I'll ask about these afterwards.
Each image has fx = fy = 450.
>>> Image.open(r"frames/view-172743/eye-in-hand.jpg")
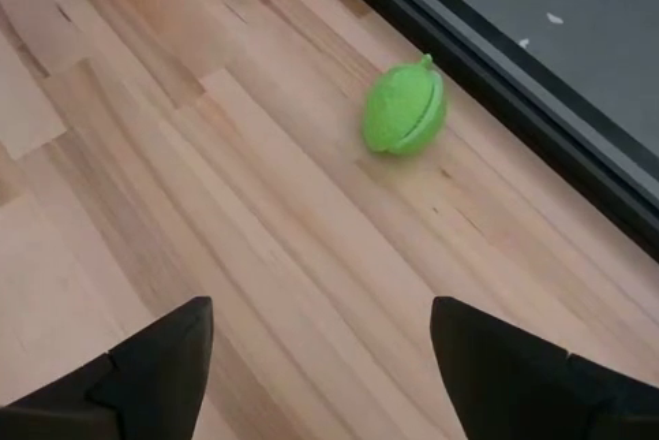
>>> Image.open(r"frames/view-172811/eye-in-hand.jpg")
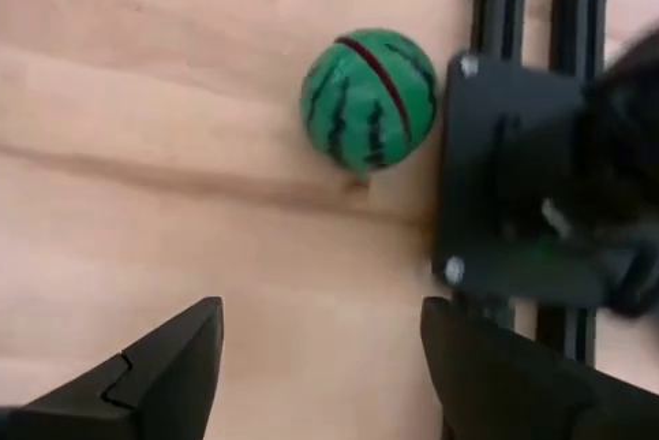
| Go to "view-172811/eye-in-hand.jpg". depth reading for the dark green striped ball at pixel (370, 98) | 190 millimeters |
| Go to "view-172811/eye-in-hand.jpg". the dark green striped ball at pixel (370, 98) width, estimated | 61 millimeters |
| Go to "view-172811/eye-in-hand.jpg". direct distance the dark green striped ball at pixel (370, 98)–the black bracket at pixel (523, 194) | 86 millimeters |
